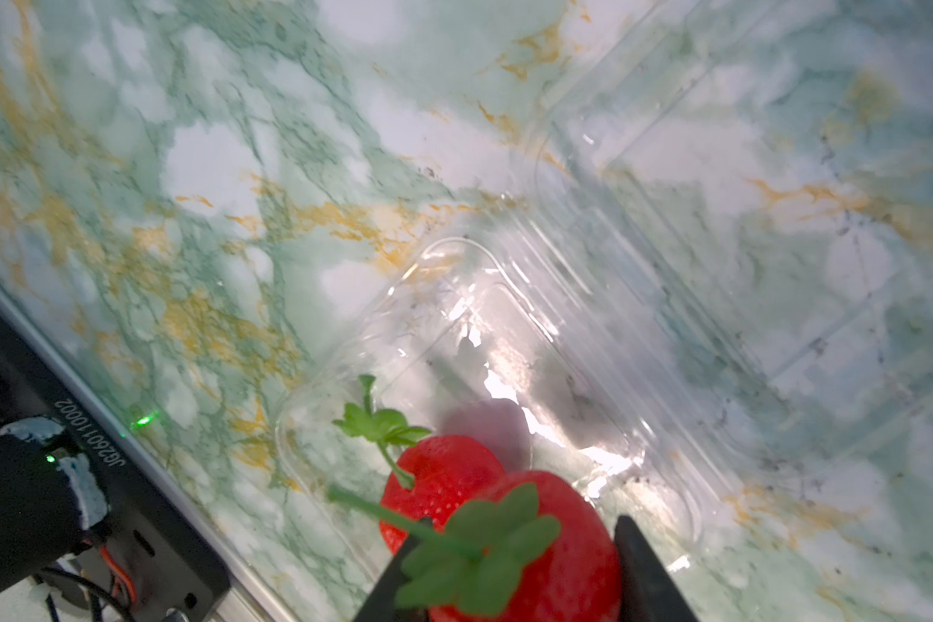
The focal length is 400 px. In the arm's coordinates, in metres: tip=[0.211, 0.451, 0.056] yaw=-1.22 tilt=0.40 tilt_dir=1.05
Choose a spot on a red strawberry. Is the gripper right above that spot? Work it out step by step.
Red strawberry: at (527, 577)
Where the gripper would land: (513, 540)
Gap right in the picture: about 0.009 m
Gap up in the picture: about 0.014 m (measured parallel to the ground, though from here the point appears below the landing spot)
Picture right, in the arm's axes = (cos(yaw), sin(yaw)) = (cos(-1.22), sin(-1.22)) = (0.344, -0.939)
Picture up, in the arm's axes = (-sin(yaw), cos(yaw)) = (0.939, 0.344)
Move = gap right * picture right + gap up * picture up = 0.009 * (0.344, -0.939) + 0.014 * (0.939, 0.344) = (0.016, -0.004) m
Goal = tip + move = (0.211, 0.451) + (0.016, -0.004) = (0.227, 0.447) m
Distance to move = sqrt(0.016^2 + (-0.004)^2) = 0.016 m
Lined up (within 0.02 m)? 0.016 < 0.02, so yes
